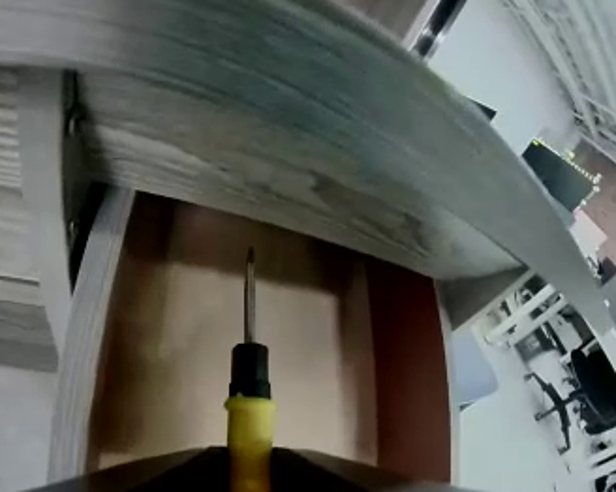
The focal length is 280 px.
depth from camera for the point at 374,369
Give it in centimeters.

Maybe 20 cm.

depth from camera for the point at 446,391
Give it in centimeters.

Maybe 15 cm.

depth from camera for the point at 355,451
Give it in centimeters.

Maybe 16 cm.

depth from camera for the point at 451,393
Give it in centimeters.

Maybe 15 cm.

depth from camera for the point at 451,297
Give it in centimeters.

Maybe 19 cm.

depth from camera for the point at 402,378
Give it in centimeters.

Maybe 18 cm.

